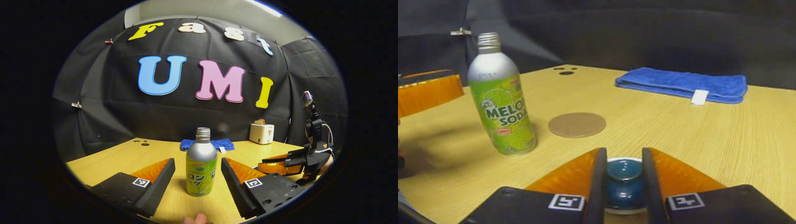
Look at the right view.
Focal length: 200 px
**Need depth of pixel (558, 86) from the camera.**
That's 0.556 m.

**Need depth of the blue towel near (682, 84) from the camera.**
That's 0.468 m.

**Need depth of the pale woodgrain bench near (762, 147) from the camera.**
That's 0.202 m.

